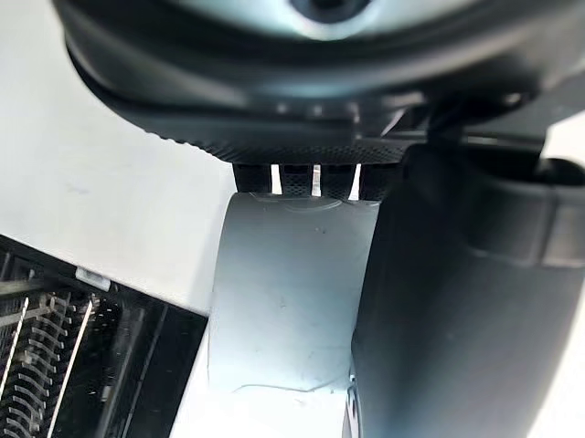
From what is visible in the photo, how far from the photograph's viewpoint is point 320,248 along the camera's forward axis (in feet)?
0.261

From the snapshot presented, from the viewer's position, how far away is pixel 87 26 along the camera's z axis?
40mm

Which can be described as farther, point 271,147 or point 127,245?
point 127,245

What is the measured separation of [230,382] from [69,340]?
1.709ft

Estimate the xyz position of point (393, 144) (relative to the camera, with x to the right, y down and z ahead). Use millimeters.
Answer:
(20, -21, 63)

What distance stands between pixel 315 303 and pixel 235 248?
28 mm

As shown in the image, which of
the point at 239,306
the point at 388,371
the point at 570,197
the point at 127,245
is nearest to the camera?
the point at 570,197

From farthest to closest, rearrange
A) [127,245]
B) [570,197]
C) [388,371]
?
[127,245] > [388,371] > [570,197]

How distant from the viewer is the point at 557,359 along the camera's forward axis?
42 millimetres

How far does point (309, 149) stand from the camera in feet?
0.214

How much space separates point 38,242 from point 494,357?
1.939 ft

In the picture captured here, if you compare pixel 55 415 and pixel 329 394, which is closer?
pixel 329 394

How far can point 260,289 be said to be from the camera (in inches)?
3.03

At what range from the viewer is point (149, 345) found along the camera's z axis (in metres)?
0.412

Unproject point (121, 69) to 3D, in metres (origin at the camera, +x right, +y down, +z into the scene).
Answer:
(-0.031, -0.028, 0.045)

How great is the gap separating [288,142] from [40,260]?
0.560 m

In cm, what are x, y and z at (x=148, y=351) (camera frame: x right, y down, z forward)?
(-24.1, 17.9, 41.2)

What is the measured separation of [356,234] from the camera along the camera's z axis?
0.271 feet

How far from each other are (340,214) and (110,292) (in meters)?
0.468

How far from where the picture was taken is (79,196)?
1.349 ft

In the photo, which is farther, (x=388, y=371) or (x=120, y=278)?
(x=120, y=278)

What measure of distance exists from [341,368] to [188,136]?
70mm

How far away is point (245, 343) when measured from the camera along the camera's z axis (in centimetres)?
7.4
